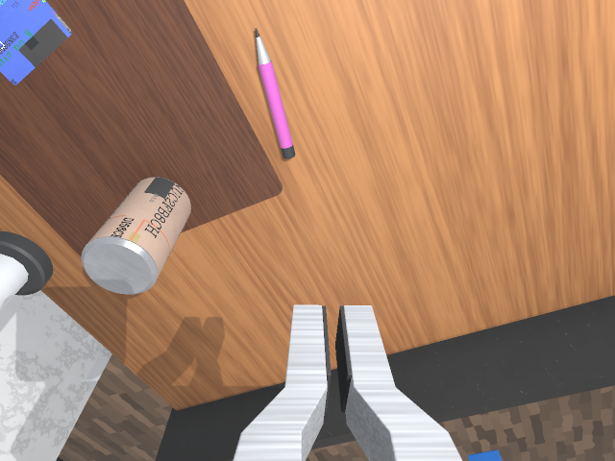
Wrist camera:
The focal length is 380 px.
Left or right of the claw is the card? Hmm, left.
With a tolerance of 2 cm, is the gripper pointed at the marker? No
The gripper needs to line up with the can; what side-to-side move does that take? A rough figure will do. 15 cm to the left to line up with the can.
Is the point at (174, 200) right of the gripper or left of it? Should be left.
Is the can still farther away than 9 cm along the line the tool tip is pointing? Yes
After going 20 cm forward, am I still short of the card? Yes
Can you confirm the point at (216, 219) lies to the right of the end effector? No
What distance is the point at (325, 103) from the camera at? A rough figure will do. 38 cm from the camera.
